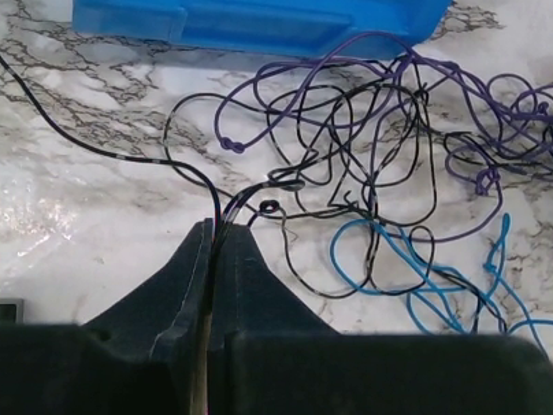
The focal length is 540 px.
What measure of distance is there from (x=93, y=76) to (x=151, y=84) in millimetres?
26

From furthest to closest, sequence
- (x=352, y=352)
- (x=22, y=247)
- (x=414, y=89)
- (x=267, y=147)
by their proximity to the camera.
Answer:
(x=414, y=89)
(x=267, y=147)
(x=22, y=247)
(x=352, y=352)

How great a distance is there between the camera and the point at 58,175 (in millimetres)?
224

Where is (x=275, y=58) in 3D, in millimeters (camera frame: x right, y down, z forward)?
(0, -76, 269)

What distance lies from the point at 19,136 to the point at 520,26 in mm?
299

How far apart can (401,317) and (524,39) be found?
0.635 feet

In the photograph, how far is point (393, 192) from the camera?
0.288 meters

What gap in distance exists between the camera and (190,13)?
0.660ft

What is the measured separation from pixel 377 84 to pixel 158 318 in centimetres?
23.7

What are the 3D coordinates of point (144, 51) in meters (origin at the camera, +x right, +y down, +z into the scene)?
(-0.062, -0.073, 0.244)

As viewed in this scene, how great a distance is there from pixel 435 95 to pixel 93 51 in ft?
0.614

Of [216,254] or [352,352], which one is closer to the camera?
[352,352]

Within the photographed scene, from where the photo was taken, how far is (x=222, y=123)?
0.837 feet

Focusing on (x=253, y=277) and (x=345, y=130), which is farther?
(x=345, y=130)

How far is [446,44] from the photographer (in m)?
0.312

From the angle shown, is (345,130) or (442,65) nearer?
(345,130)

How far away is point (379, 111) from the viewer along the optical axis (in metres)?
0.290

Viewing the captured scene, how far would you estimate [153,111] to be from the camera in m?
0.243

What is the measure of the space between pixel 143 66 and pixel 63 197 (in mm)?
70

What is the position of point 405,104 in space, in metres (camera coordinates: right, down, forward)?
(0.071, -0.057, 0.297)

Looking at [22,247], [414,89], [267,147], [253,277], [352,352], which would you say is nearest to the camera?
[352,352]

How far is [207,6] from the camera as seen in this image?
0.200m

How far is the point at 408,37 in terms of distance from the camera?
0.236 m
